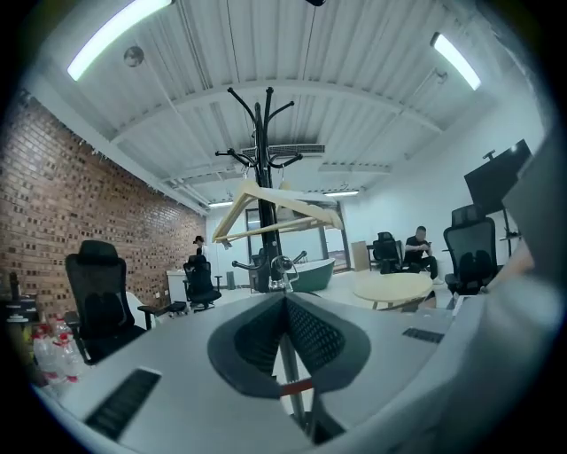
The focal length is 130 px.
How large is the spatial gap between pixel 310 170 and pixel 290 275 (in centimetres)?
381.1

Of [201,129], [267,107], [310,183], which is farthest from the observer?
[310,183]

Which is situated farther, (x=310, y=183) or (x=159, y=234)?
(x=310, y=183)

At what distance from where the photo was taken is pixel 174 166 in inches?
138.33

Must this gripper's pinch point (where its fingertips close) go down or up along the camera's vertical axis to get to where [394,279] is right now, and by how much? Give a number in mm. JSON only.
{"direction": "down", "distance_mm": 669}

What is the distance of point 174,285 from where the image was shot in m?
3.420

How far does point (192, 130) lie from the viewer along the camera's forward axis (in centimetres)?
254.6

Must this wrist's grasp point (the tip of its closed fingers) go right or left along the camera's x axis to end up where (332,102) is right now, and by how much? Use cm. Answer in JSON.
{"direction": "right", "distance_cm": 107.8}

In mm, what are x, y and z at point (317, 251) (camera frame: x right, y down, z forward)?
(1801, 1578, 7271)

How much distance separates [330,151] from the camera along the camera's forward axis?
4.100 meters

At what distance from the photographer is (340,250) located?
737.0 centimetres

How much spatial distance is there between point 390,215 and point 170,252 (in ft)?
30.467

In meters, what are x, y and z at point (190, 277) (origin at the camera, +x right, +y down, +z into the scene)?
(-2.687, 1.550, 3.246)

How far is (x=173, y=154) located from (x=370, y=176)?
809.2 cm

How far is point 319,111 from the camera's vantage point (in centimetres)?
262.3

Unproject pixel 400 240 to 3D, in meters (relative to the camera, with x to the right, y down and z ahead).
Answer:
(5.183, 0.807, 4.989)

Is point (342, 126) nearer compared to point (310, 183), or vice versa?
point (342, 126)

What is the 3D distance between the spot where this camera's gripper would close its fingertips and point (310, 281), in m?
5.273

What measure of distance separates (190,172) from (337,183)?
20.770ft

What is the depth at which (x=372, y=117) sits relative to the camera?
2.707 metres

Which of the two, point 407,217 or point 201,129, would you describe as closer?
point 201,129

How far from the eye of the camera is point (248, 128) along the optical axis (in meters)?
2.893

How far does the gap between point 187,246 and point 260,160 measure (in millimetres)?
5889

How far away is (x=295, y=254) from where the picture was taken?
7134 mm

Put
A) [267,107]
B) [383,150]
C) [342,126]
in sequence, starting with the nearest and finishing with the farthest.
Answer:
1. [267,107]
2. [342,126]
3. [383,150]

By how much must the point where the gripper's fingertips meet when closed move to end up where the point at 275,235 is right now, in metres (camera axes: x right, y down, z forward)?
(-0.056, 0.006, 0.527)

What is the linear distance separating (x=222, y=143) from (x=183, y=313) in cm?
500.1
